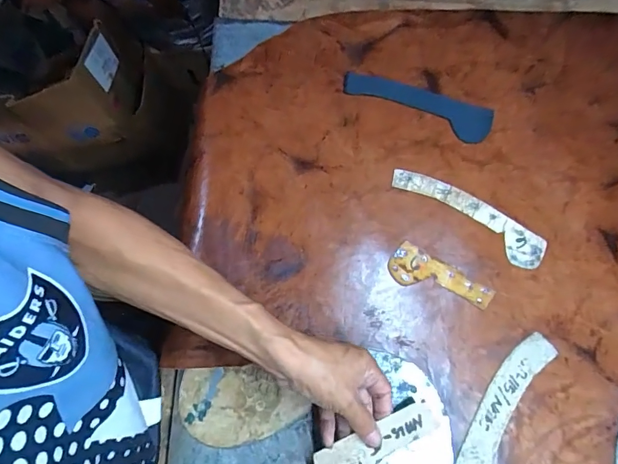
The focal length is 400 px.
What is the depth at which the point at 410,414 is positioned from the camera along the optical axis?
38.3cm

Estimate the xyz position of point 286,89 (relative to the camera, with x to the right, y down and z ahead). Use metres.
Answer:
(-0.031, -0.199, 0.566)

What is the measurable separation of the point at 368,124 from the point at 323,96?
77mm

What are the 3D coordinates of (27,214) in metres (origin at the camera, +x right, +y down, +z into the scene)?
(-0.160, -0.010, 0.230)

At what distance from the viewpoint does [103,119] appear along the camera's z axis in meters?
1.261

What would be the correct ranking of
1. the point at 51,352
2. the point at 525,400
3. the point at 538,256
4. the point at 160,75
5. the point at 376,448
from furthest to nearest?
the point at 160,75 > the point at 538,256 > the point at 525,400 > the point at 376,448 > the point at 51,352

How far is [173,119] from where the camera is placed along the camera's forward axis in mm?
1625

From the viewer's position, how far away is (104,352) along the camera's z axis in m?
0.287

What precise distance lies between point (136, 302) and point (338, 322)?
21.3cm

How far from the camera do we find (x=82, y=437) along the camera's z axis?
0.921ft

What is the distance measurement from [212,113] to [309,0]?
0.823 ft

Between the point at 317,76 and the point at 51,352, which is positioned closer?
the point at 51,352

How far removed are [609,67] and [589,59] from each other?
0.029 m

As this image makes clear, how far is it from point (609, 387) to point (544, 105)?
360 mm

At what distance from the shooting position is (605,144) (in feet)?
1.720

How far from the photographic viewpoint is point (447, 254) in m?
0.477

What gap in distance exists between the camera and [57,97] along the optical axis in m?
1.208

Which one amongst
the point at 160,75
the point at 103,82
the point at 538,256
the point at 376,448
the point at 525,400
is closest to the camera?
the point at 376,448

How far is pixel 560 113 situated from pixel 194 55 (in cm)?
124.5

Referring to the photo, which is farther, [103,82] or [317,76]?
[103,82]

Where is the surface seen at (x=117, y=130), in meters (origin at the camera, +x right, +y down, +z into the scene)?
(-0.606, -0.320, 1.280)

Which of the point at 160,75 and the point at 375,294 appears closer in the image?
the point at 375,294

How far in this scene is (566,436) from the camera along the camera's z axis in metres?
0.406
